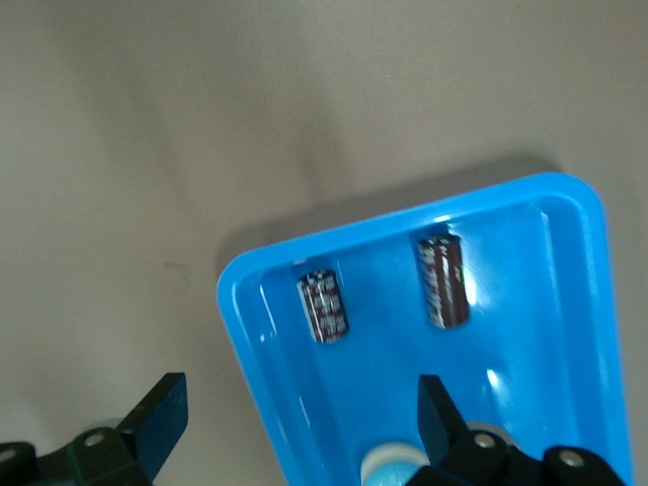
Estimate how far point column 108, row 152 lies from the bell at column 395, row 468 in the physical scene. Give it in centimeters. -> 33.0 cm or so.
From this vantage point, how far off is the bell at column 395, row 468 in centimeters? -> 31.4 cm.
How far from point column 98, row 26 is point column 259, row 433 in centimeters? -> Roughly 33.9 cm.
How far is point column 617, row 112 to point column 116, row 338 in centimeters? -> My estimate is 41.2 cm.
Could you check which is nearer to the camera, point column 259, row 433 or point column 98, row 26? -> Looks like point column 98, row 26.
